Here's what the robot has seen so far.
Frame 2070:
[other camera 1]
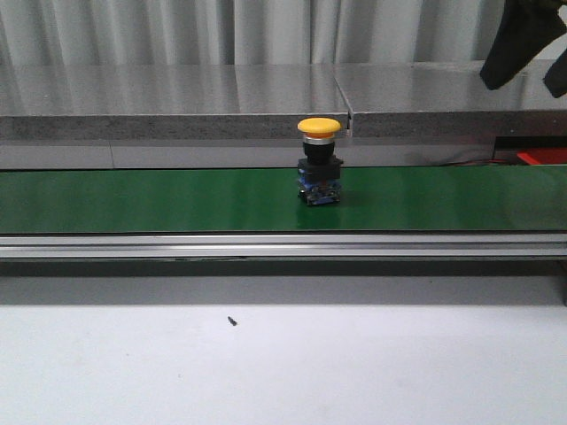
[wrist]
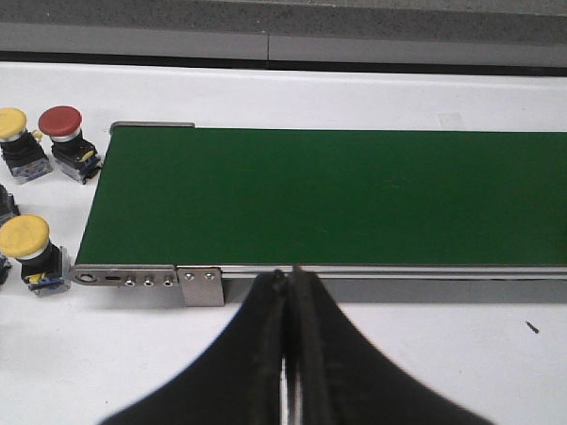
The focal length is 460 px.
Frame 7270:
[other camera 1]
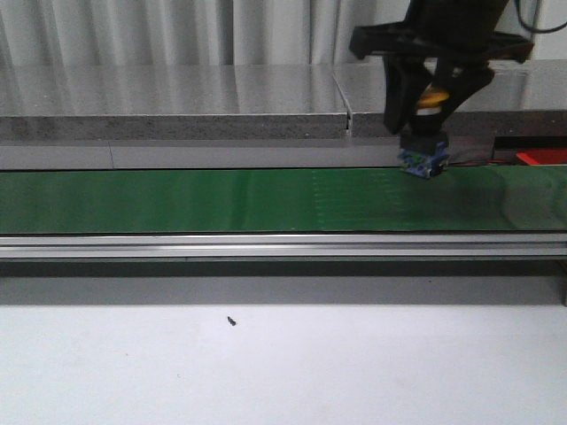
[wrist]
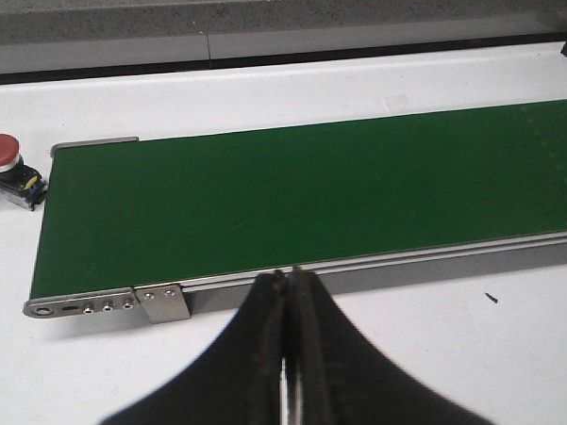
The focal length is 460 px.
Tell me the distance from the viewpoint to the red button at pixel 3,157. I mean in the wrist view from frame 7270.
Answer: 41.4 centimetres
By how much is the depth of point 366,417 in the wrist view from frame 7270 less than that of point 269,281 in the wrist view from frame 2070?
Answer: 4.7 centimetres
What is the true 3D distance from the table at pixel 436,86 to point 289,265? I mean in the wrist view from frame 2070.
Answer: 36.7 centimetres
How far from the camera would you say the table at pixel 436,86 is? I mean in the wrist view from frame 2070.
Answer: 59.6 centimetres
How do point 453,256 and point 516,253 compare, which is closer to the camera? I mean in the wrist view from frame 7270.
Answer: Point 453,256
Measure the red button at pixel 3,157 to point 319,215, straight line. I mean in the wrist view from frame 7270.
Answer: 28.5 centimetres
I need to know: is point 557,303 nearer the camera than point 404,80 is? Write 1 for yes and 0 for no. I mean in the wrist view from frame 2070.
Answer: 1
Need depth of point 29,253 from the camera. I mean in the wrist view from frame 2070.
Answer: 35.6 centimetres
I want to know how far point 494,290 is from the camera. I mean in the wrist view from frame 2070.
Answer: 43.4 centimetres
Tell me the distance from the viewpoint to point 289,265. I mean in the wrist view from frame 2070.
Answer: 36.1 centimetres
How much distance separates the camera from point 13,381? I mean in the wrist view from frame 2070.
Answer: 37.0 centimetres
